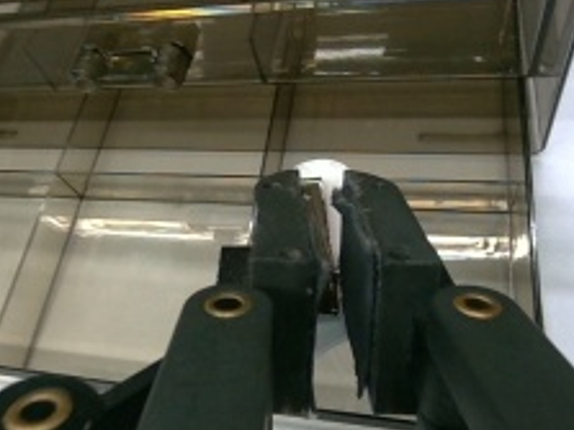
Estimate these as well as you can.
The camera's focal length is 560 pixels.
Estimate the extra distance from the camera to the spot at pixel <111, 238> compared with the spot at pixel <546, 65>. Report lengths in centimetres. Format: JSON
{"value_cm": 5.2}
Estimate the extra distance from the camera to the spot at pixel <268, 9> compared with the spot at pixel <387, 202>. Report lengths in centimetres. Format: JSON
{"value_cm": 4.4}
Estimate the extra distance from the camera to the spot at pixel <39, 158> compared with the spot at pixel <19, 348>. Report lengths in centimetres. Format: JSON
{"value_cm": 3.8}
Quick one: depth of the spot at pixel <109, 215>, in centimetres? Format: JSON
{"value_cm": 19.8}
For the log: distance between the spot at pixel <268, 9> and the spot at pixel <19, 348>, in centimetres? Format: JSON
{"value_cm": 13.2}
